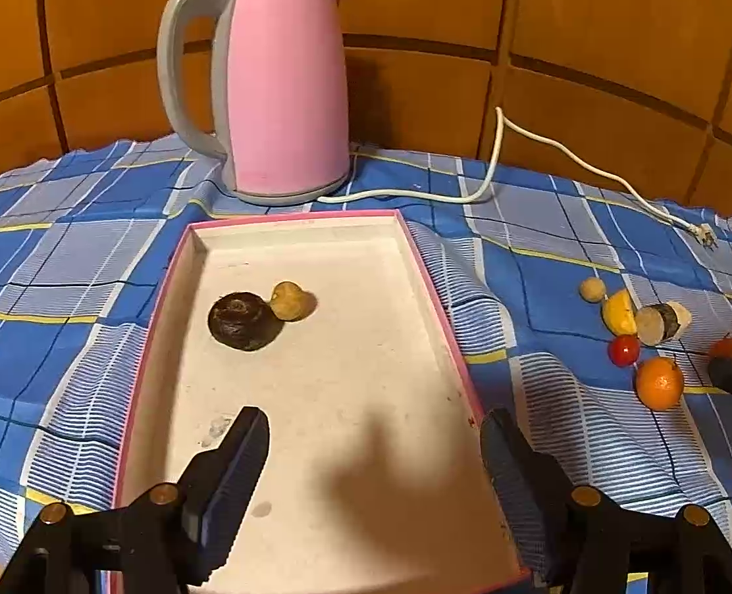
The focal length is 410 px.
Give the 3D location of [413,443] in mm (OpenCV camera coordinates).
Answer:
(26, 81, 213)

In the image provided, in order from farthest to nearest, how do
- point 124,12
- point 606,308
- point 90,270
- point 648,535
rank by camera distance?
point 124,12 > point 90,270 > point 606,308 > point 648,535

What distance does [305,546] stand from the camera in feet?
0.55

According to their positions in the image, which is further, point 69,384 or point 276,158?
point 276,158

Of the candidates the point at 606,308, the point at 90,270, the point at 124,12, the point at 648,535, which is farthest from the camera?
the point at 124,12

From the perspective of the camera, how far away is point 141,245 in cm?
35.2

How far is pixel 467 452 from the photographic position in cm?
20.8

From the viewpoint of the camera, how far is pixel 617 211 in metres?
0.46

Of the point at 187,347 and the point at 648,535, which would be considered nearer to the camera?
the point at 648,535

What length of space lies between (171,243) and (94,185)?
246 millimetres

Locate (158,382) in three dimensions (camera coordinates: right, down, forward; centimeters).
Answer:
(-12.8, 5.2, 22.2)

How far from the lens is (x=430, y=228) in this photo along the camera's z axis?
0.38 metres

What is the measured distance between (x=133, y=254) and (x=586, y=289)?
420 mm

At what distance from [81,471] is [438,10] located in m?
0.58

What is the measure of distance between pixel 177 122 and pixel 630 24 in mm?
571

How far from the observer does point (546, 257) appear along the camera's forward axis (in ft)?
1.20

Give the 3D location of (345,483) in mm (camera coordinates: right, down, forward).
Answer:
(-11, 96, 194)

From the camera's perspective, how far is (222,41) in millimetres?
295

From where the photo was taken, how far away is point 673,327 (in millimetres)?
272

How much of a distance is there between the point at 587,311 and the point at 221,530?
330 millimetres

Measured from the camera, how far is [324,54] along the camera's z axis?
0.33 meters

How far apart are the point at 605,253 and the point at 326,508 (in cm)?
38.2

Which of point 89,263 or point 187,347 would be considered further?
point 89,263
